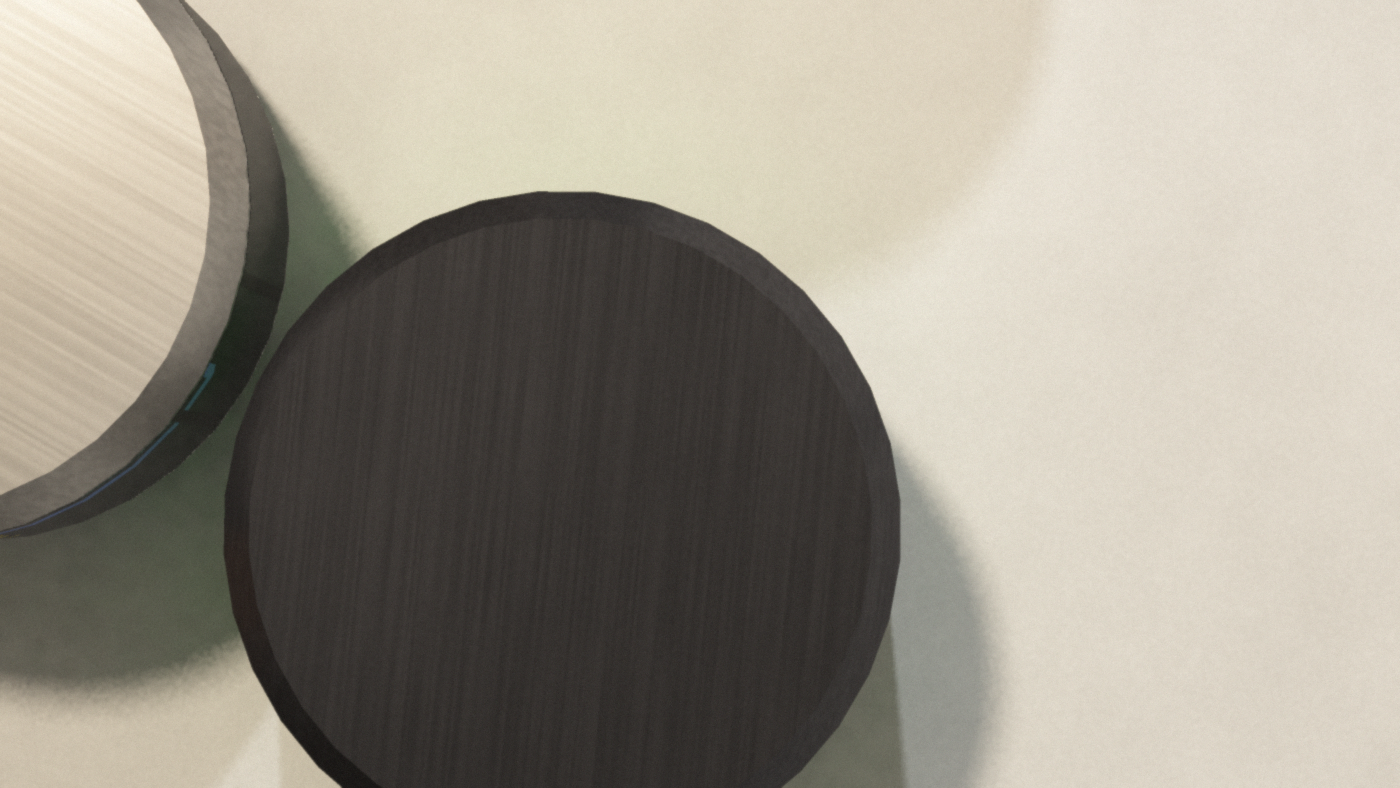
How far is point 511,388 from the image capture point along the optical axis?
10.34 inches

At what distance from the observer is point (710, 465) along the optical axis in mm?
262

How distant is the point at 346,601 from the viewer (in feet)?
0.857

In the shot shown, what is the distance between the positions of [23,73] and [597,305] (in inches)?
3.03

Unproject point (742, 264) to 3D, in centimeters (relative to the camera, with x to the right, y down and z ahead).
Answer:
(0.5, -1.6, 26.5)

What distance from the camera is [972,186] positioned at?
299 mm

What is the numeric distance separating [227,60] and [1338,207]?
0.154 meters

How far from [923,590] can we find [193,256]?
10.9cm

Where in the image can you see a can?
[562, 509]

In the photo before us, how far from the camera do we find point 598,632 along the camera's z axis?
26.1 cm

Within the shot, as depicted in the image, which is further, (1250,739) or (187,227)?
(1250,739)

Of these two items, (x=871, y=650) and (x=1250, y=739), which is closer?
(x=871, y=650)

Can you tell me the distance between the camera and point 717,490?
10.32 inches

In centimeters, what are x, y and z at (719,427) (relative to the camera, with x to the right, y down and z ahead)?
(0.2, 0.4, 26.2)

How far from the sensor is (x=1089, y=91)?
0.983 ft

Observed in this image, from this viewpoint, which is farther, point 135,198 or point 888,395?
point 888,395

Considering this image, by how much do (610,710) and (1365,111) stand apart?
13.7 cm

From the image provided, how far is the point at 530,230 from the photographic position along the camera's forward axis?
10.37 inches
